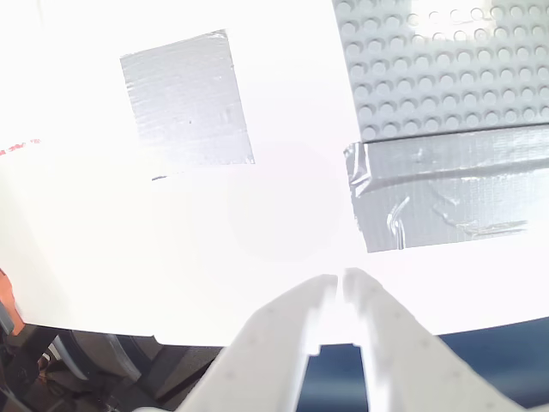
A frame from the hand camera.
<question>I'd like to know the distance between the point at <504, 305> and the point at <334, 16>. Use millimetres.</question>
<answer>Approx. 194 mm.</answer>
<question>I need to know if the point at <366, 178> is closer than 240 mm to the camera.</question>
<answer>Yep.</answer>
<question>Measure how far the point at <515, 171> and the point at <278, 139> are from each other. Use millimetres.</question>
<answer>Approx. 126 mm.</answer>
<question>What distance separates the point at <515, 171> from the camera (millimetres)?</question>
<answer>Approx. 177 mm.</answer>
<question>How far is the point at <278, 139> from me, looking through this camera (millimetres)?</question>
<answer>Approx. 189 mm.</answer>
